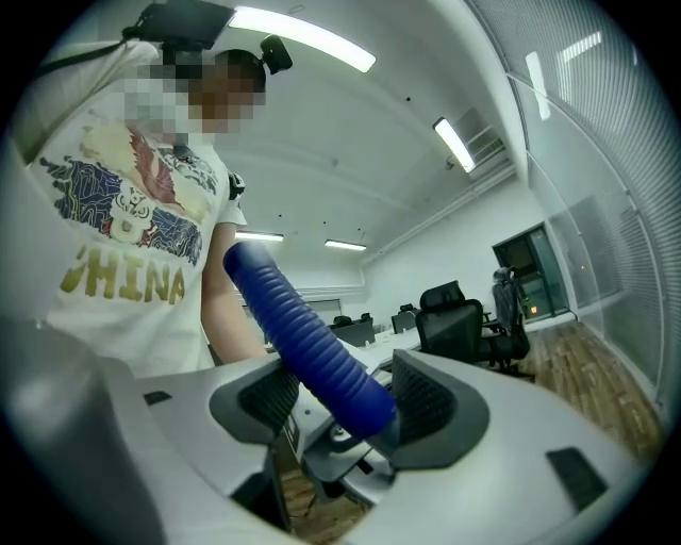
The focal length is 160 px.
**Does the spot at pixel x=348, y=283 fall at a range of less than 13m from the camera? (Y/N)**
Y

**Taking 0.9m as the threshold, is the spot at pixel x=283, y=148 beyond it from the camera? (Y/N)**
Y

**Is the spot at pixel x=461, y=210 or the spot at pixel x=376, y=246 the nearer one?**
spot at pixel x=461, y=210

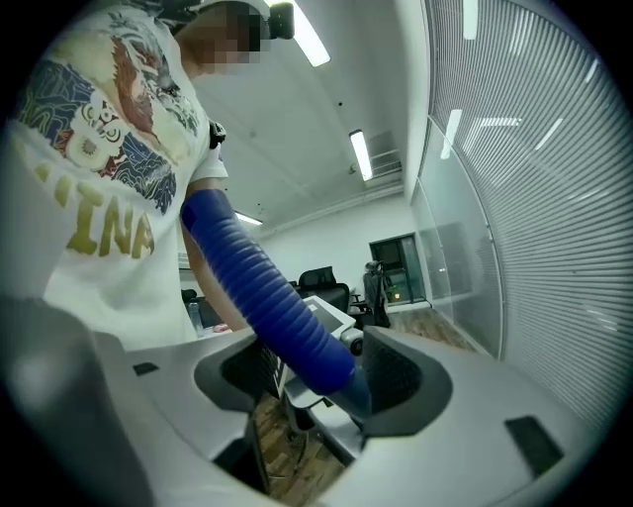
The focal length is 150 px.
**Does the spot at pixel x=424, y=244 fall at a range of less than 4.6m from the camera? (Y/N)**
Y

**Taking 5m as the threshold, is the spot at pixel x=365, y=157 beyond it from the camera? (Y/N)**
N

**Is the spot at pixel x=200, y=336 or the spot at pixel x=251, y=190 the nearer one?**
spot at pixel x=200, y=336

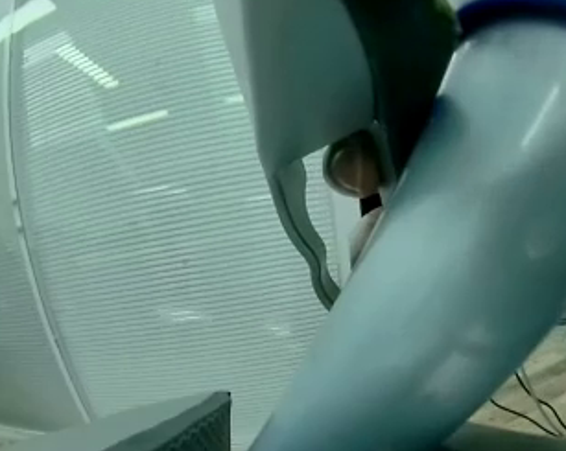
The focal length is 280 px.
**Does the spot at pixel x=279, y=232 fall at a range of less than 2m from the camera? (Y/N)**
Y

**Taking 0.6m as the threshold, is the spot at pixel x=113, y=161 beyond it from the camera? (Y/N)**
Y

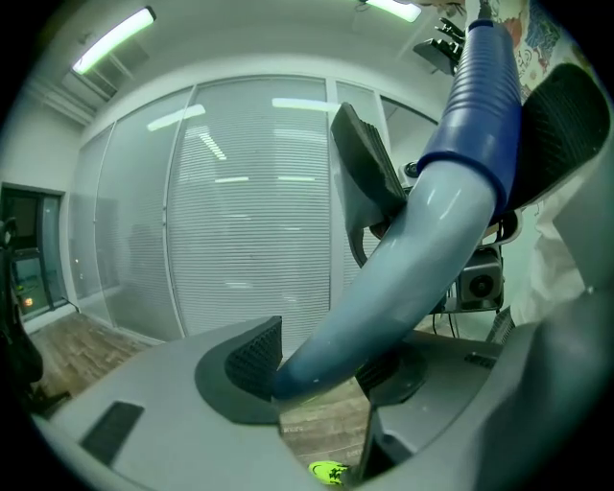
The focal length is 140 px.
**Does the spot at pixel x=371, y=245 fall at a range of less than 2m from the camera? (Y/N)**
Y

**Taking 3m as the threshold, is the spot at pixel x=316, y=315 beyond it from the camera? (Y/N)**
N

